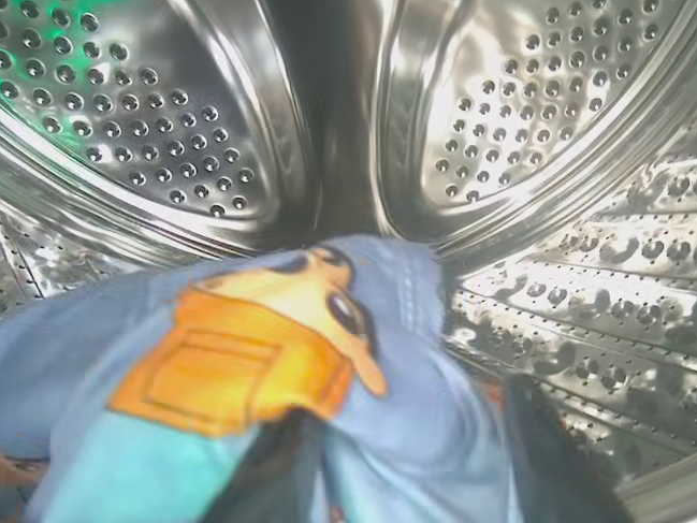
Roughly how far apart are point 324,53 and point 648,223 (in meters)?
0.219

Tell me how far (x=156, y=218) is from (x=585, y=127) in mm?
296

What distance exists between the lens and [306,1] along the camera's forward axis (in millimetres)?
293

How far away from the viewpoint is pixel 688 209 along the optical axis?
0.962ft

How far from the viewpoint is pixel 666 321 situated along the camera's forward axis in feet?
0.898

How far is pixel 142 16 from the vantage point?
1.037ft

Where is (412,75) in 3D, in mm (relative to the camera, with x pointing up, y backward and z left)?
(109, -319, -38)

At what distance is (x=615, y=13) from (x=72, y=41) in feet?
1.026

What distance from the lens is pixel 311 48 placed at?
31.0 cm

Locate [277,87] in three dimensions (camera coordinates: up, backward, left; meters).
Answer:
(0.102, -0.330, 0.041)

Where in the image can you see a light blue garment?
(224, 373)

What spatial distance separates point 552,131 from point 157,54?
24.8cm

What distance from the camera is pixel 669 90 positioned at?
0.321 m

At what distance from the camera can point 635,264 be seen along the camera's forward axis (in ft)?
1.005

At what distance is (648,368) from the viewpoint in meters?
0.266
